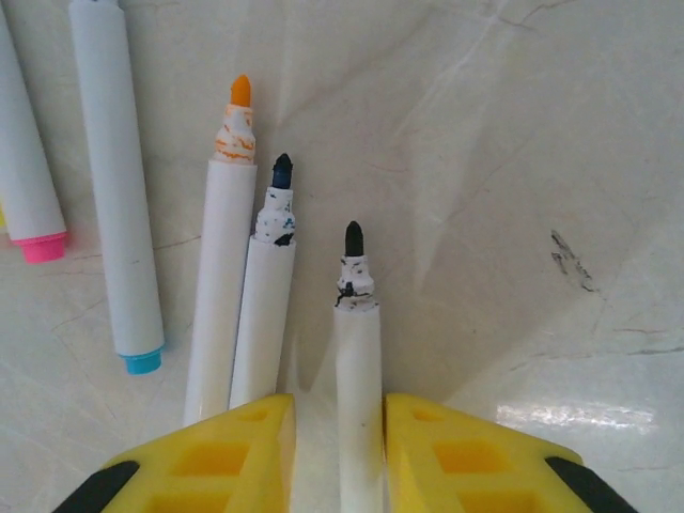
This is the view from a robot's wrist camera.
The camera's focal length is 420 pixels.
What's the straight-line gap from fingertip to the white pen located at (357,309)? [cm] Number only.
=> 2.8
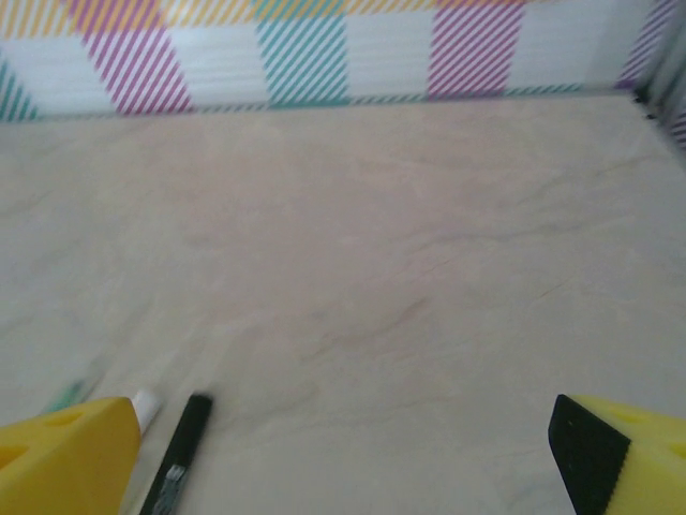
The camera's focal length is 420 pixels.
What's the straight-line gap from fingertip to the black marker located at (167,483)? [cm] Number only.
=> 17.2
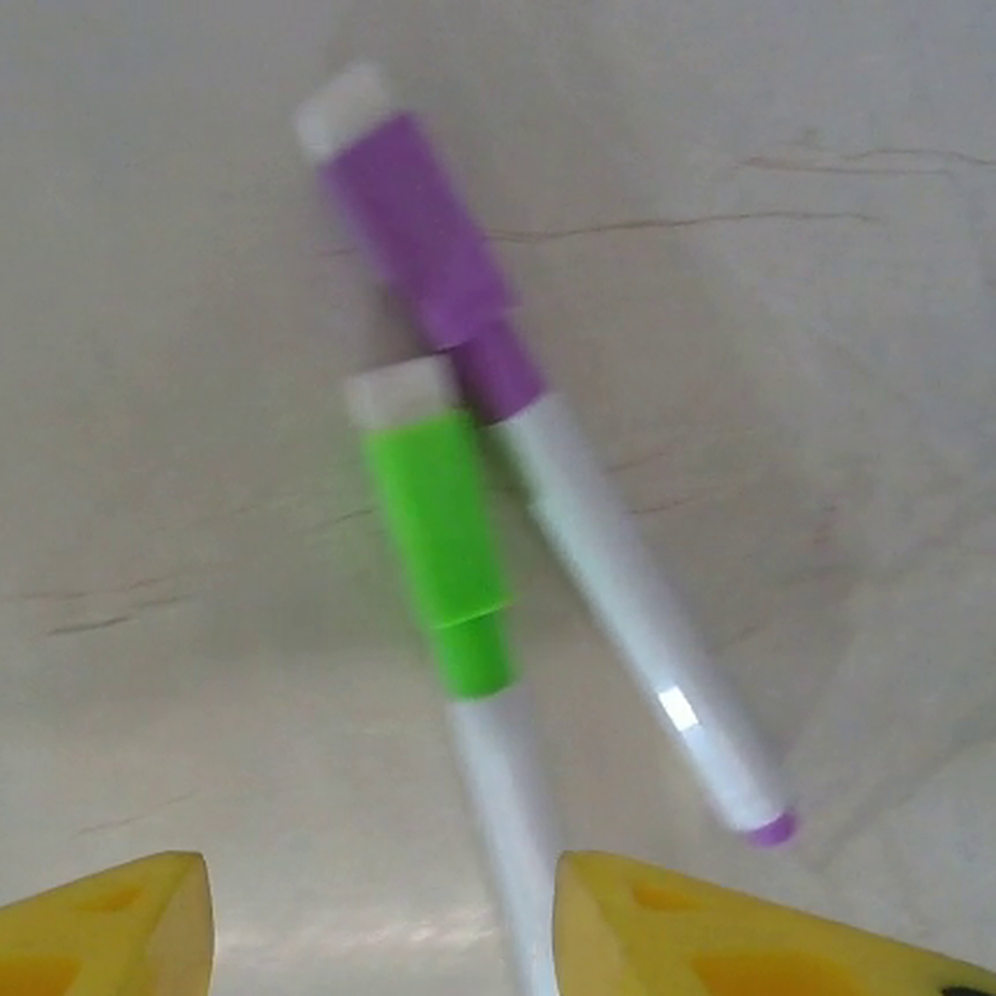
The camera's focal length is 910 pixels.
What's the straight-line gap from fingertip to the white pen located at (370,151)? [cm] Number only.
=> 7.8
